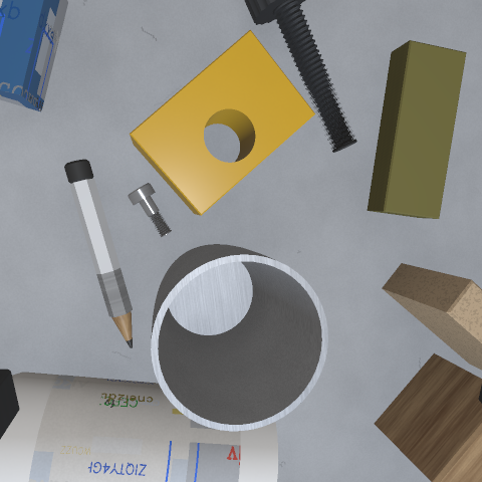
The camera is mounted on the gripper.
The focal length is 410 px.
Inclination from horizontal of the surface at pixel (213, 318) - 0°
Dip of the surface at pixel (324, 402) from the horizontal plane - 0°
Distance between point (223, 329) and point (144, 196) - 7.3 centimeters
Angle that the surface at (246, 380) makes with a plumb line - 2°
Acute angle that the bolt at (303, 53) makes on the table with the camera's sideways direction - 64°
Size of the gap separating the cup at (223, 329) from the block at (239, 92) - 1.2 centimeters
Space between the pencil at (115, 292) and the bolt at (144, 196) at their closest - 1.2 centimeters
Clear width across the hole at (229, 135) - 2.1 centimeters
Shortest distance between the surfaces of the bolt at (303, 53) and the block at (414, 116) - 1.8 centimeters
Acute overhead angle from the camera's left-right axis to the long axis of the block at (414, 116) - 82°
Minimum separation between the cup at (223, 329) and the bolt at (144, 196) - 1.1 centimeters
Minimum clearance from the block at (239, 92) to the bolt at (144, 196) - 0.6 centimeters
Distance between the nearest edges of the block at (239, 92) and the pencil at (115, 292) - 2.0 centimeters
